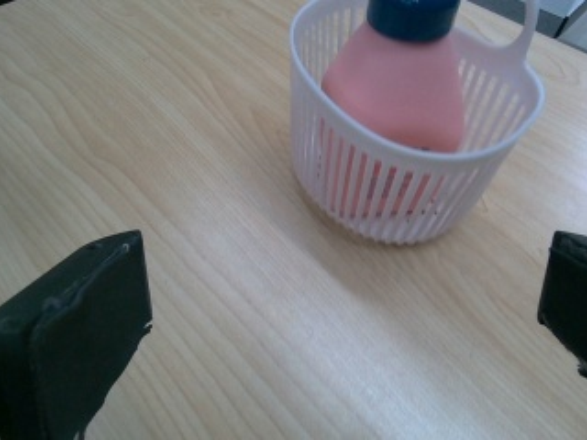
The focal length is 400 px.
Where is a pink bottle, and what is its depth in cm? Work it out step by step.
Location: (397, 90)
Edges: (325, 76), (457, 76)
Apparent size = 457 - 325 = 132 px
True size ≈ 6.4 cm
Depth = focal length * true size / apparent size = 400 * 6.4 / 132 = 19.4 cm
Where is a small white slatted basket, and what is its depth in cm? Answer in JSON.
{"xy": [378, 187], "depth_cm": 19.1}
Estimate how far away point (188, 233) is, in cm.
24.9
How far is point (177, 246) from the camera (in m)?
0.244
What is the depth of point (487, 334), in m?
0.214
